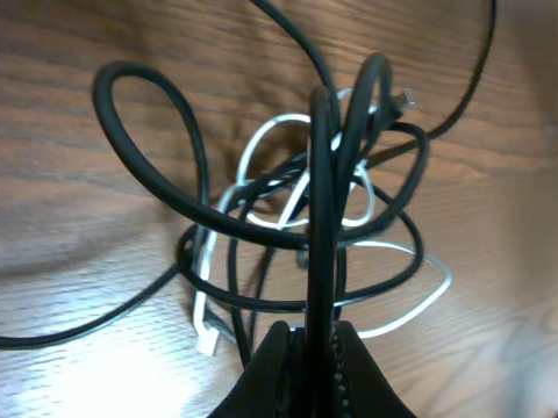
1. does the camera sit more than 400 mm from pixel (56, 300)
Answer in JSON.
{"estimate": false}
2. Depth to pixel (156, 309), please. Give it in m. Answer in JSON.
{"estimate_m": 0.200}
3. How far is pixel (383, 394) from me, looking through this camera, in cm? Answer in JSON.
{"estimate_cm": 6.0}
